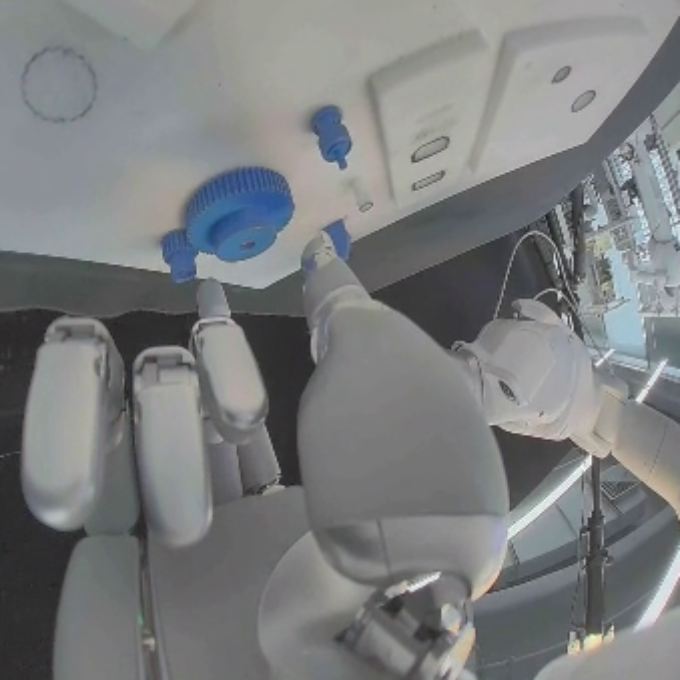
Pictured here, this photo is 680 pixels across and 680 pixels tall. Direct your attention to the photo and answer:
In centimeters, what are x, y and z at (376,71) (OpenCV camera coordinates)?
(1.8, -8.6, 8.9)

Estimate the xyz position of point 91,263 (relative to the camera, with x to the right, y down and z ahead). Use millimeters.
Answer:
(-155, -39, 119)

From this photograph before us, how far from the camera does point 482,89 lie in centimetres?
10.8

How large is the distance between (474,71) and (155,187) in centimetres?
15.3

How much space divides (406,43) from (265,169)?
80 mm

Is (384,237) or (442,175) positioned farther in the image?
(384,237)

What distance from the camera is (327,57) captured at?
0.08 metres

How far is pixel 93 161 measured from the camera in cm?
6.3

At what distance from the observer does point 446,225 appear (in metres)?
0.34

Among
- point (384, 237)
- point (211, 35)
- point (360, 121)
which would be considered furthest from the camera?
point (384, 237)

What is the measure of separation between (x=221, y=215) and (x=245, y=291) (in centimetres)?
19.6

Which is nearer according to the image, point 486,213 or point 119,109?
point 119,109

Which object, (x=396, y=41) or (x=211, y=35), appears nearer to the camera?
(x=211, y=35)

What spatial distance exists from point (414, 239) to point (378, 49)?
11.54 inches

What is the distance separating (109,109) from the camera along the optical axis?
5.2cm

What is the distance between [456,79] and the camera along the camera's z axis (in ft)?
0.32

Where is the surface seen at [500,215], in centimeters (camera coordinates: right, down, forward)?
(26.0, -15.3, 38.0)

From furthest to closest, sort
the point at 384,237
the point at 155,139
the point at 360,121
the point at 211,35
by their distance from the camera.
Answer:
the point at 384,237 > the point at 360,121 > the point at 155,139 > the point at 211,35

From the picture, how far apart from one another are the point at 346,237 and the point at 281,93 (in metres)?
0.14

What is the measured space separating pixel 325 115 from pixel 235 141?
40mm

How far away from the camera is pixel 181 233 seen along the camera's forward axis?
0.435ft

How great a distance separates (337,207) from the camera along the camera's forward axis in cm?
19.4

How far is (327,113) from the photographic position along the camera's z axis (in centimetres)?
10.0
